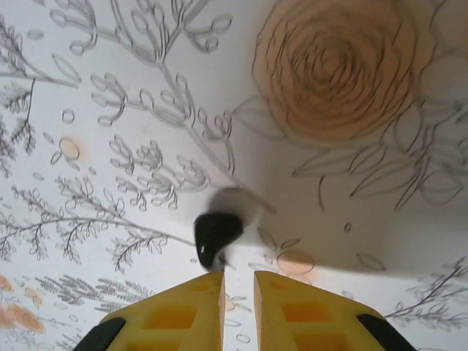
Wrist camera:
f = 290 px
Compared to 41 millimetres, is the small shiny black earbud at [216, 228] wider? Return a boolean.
False
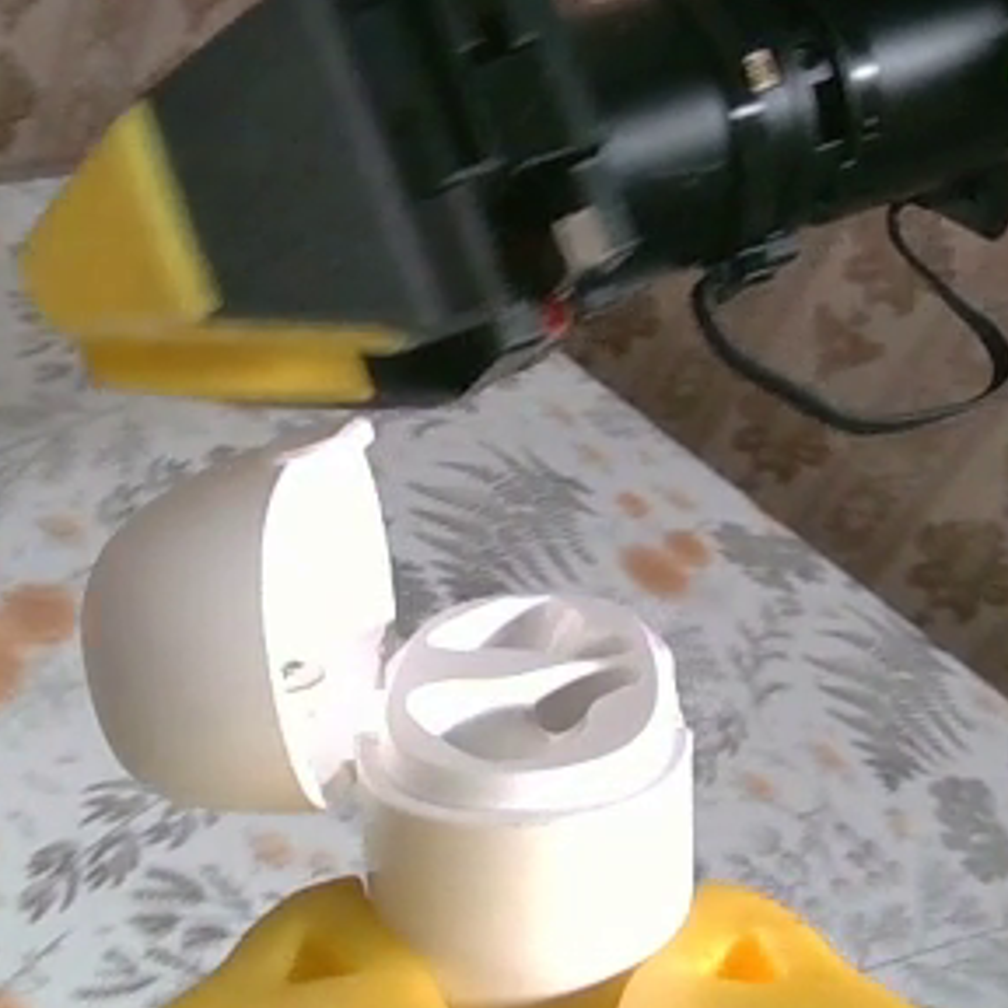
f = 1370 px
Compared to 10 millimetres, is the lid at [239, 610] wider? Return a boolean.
True
